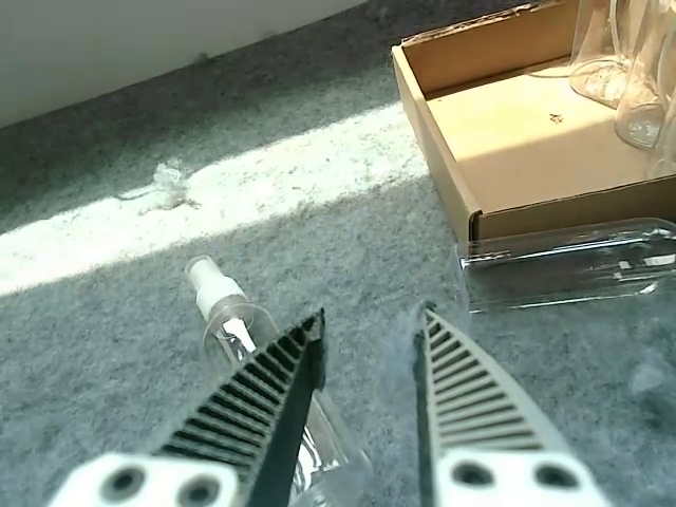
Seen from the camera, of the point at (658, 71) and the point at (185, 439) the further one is the point at (658, 71).
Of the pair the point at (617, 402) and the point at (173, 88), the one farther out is the point at (173, 88).
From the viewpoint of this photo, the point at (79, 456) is 22 cm away.
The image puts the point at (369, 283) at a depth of 25 cm.
